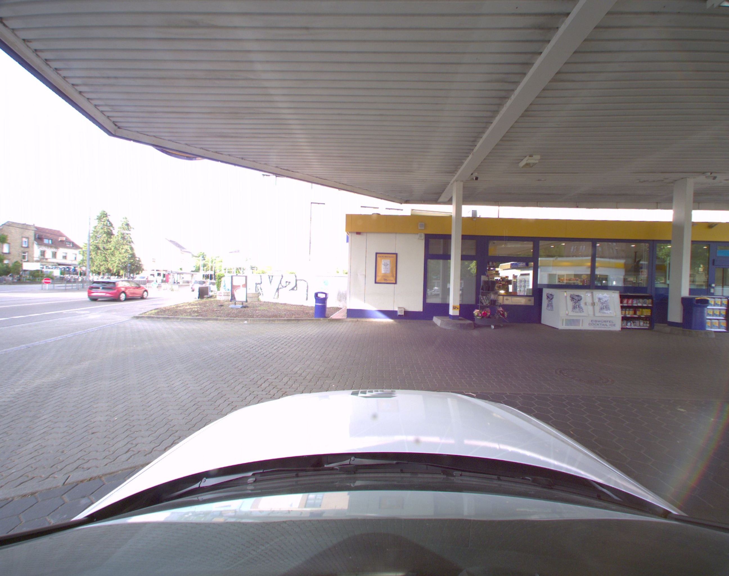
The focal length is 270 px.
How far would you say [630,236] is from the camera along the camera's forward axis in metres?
9.00

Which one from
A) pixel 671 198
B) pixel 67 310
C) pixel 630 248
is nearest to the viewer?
pixel 671 198

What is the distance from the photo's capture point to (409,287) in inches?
368

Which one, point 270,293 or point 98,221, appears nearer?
point 270,293

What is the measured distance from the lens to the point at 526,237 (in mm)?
9180

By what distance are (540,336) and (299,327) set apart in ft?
22.3

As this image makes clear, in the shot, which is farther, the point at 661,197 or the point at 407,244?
the point at 661,197

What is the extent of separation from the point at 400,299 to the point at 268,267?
3154 centimetres

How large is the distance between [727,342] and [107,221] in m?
93.1

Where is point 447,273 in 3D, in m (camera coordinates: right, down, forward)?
(2.69, -0.43, 9.39)

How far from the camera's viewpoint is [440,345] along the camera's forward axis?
6287 millimetres

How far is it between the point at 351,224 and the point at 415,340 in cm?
463

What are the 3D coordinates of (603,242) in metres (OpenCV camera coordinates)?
(8.37, -1.54, 9.74)

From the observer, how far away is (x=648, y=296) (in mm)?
8752

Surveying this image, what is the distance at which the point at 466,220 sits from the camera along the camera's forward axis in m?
9.18

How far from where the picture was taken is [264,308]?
42.7ft

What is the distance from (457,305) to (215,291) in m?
21.6

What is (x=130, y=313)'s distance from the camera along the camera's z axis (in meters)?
13.2

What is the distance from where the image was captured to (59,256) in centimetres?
6685

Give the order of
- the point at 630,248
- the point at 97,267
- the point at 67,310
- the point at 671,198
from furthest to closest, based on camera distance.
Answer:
the point at 97,267 > the point at 67,310 > the point at 630,248 > the point at 671,198

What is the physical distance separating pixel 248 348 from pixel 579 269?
50.9 feet

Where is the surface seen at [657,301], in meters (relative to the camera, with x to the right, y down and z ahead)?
(9.61, 0.48, 9.09)

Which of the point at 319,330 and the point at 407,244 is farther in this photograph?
the point at 407,244
